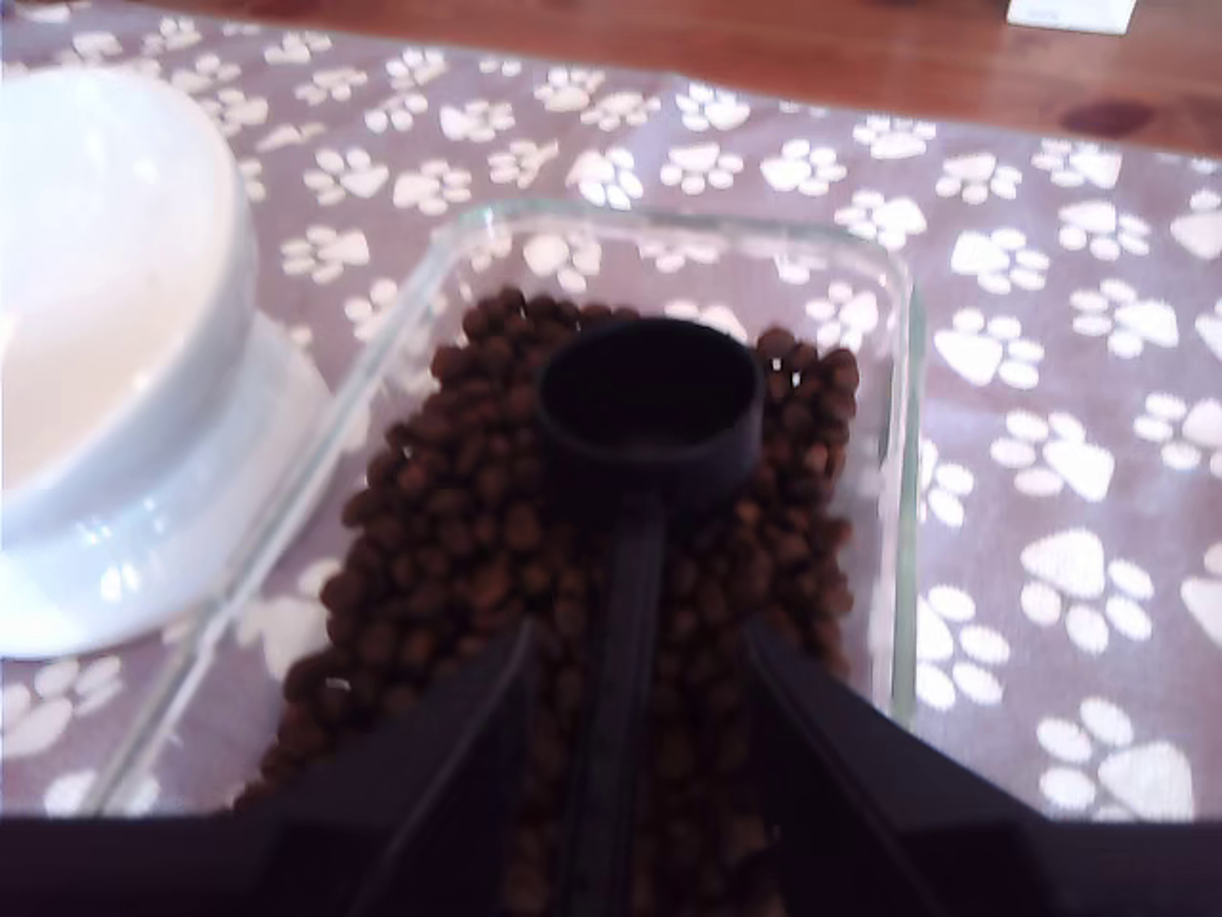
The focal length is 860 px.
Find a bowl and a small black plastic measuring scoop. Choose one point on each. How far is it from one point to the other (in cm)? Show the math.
Bowl: pixel (146, 371), depth ≈ 17.5 cm
Small black plastic measuring scoop: pixel (652, 402), depth ≈ 18.2 cm
Difference in the image plane ≈ 10.2 cm
Depth difference = 18.2 − 17.5 = 0.7 cm
Straight-line distance = √(difference in the image plane² + depth difference²) = √(10.2² + 0.7²) = 10.2 cm
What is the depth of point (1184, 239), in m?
0.295
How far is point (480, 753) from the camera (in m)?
0.099
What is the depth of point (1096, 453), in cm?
23.9
